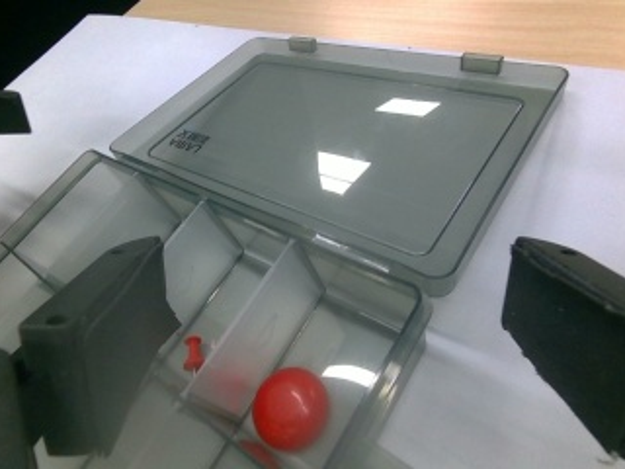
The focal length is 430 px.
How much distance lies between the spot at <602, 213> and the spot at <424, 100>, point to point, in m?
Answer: Somewhere around 0.100 meters.
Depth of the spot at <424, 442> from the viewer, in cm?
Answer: 14.0 centimeters, roughly.
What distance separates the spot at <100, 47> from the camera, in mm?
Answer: Somewhere near 396 millimeters.
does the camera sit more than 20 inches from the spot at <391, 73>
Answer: no
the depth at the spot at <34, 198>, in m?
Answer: Maybe 0.288 meters.
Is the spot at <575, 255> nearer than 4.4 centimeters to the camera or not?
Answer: no
